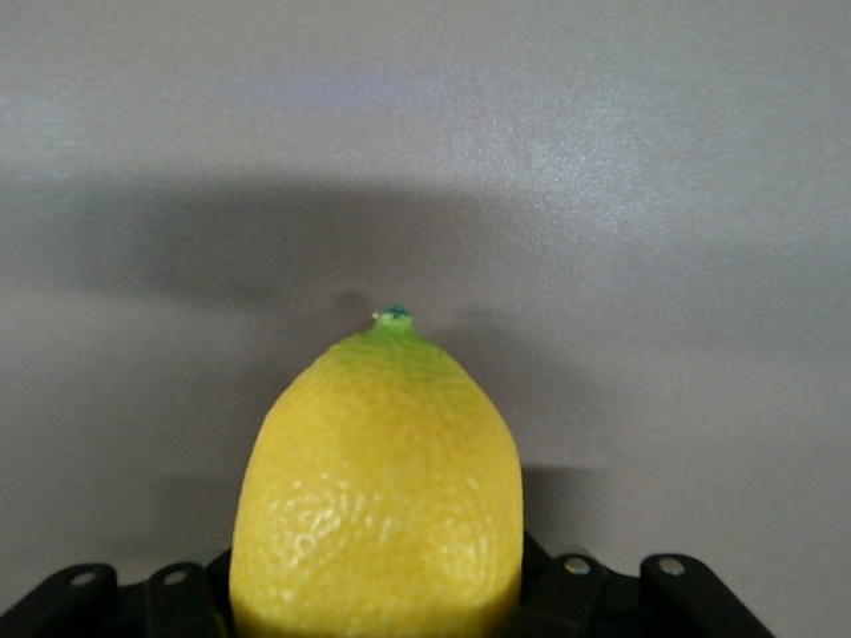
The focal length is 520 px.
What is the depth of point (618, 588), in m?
0.102
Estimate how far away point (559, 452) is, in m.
0.153
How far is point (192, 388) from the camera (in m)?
0.149
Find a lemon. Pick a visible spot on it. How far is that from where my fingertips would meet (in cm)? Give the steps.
Where the fingertips would meet: at (394, 508), depth ≈ 16.4 cm
Lemon: at (379, 528), depth ≈ 8.8 cm
Forward = object depth − fingertip depth = 8.8 − 16.4 = -7.6 cm
Right of the fingertips ≈ 0.2 cm
Down from the fingertips ≈ -2.4 cm
Straight-line distance = √(forward² + right² + down²) = √((-7.6)² + 0.2² + (-2.4)²) = 8.0 cm
